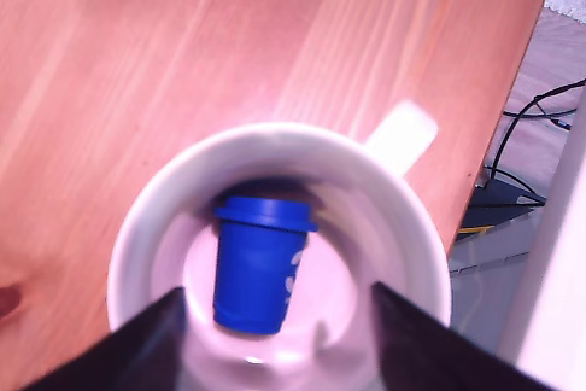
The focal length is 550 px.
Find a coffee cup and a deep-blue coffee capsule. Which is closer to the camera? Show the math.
Coffee cup: pixel (147, 237), depth ≈ 14.1 cm
Deep-blue coffee capsule: pixel (257, 263), depth ≈ 17.7 cm
Comparison: 14.1 < 17.7
Closer: coffee cup
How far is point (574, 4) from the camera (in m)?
1.044
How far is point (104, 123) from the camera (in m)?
0.222
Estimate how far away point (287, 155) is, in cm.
15.7
